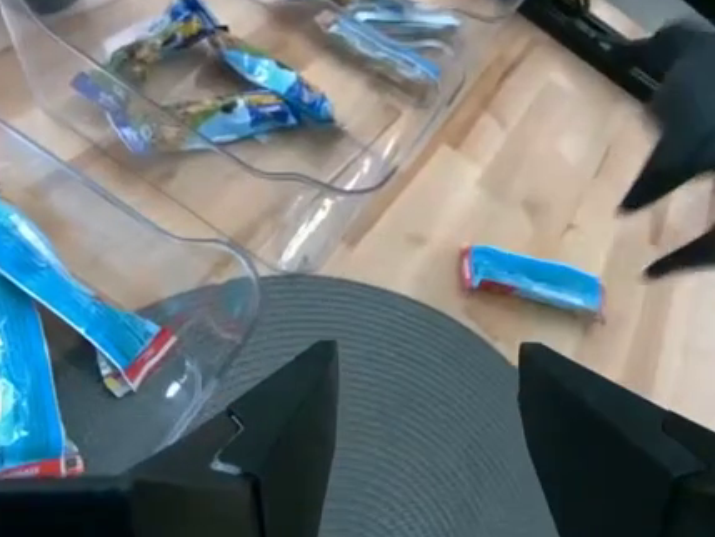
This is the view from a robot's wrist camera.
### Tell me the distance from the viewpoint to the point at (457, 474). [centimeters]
About 31.9 centimeters.

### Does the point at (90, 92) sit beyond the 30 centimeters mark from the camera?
Yes

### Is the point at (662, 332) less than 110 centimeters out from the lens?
Yes

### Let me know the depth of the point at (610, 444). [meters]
Looks like 0.070 meters.

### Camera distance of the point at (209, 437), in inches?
About 2.6 inches.

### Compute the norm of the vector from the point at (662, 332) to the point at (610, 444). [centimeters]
Around 43.6 centimeters.

